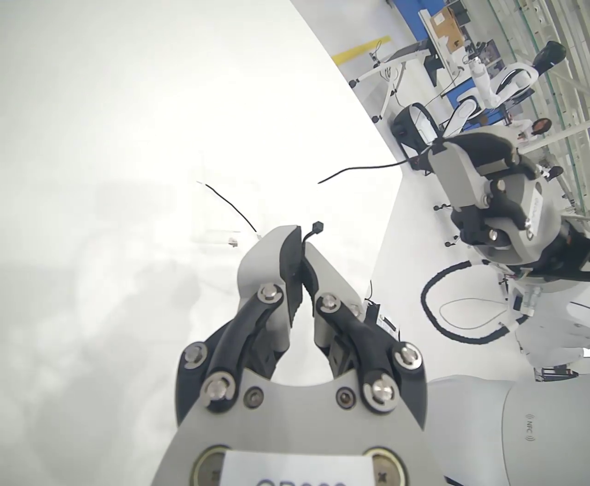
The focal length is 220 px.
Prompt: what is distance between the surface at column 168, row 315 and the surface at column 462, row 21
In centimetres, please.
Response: ~391.5 centimeters.

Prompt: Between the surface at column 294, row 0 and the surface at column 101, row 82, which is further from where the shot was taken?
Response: The surface at column 294, row 0.

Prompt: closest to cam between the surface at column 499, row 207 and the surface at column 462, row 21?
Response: The surface at column 499, row 207.

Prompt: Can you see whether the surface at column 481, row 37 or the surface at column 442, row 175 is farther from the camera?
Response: The surface at column 481, row 37.

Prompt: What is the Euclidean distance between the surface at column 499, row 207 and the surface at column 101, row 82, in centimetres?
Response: ~37.6 centimeters.

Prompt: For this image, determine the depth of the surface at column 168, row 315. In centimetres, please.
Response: ~20.6 centimeters.

